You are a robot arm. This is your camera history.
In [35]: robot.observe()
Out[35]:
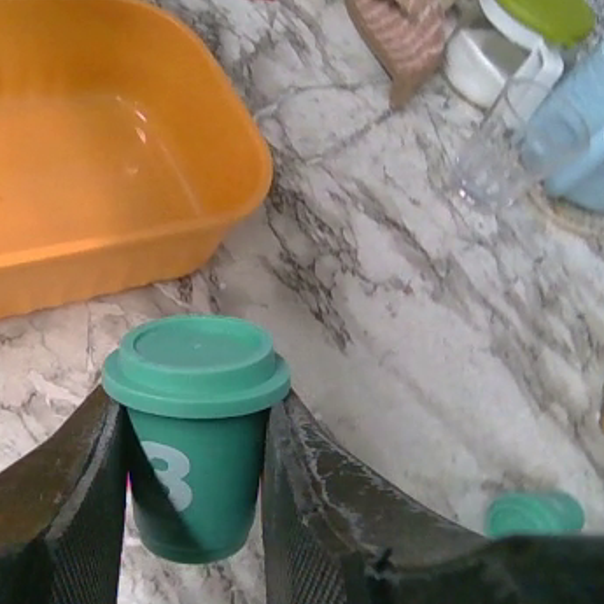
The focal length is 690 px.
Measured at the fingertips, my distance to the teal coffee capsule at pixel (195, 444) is 0.027 m.
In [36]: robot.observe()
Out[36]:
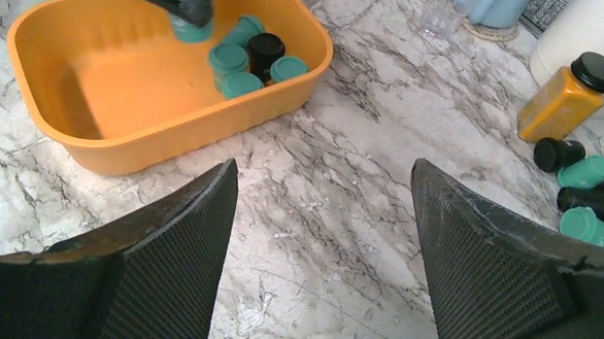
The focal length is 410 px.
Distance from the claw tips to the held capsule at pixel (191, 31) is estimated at 0.146 m.
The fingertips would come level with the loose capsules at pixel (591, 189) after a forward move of 0.121 m.
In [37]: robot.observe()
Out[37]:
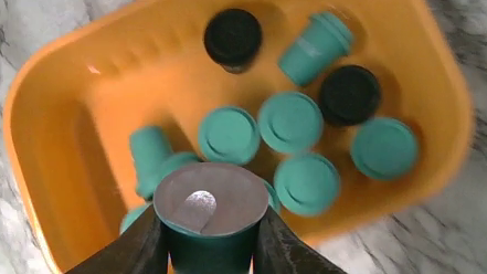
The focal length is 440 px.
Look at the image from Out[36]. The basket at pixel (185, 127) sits 0.184 m from the gripper's fingertips.
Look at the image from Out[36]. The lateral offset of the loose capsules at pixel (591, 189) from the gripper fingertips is 0.262 m right.
